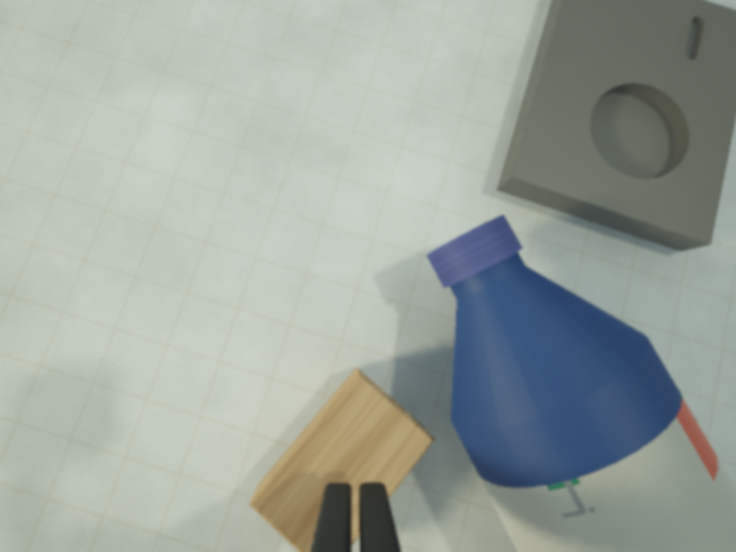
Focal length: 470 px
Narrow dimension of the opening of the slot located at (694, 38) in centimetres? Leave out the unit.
0.5
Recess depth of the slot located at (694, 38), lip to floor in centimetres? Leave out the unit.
0.3
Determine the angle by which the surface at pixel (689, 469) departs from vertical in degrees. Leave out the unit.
69
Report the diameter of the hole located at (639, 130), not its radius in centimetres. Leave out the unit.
4.2
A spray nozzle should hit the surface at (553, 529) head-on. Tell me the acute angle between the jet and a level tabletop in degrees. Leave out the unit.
41
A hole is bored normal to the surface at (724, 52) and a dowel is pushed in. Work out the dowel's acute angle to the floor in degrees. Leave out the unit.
90
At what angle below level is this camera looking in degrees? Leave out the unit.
82
